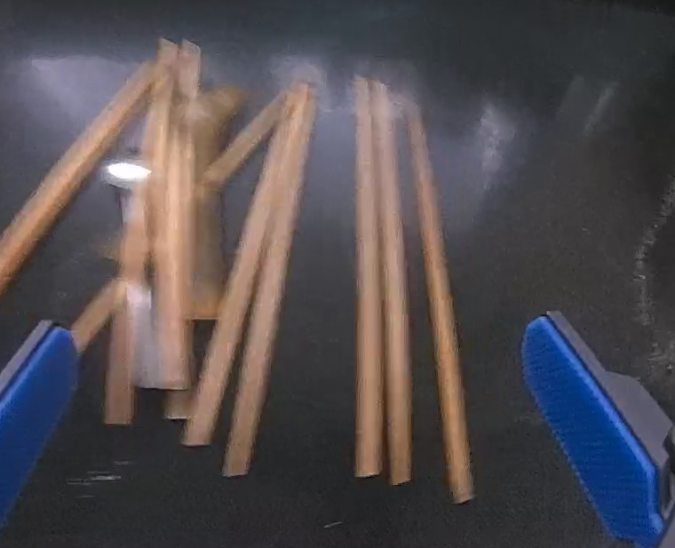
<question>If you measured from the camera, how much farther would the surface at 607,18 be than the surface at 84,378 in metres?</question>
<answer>0.065</answer>
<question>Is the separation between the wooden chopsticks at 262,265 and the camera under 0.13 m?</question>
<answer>No.</answer>
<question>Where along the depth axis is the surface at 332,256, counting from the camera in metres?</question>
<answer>0.310</answer>
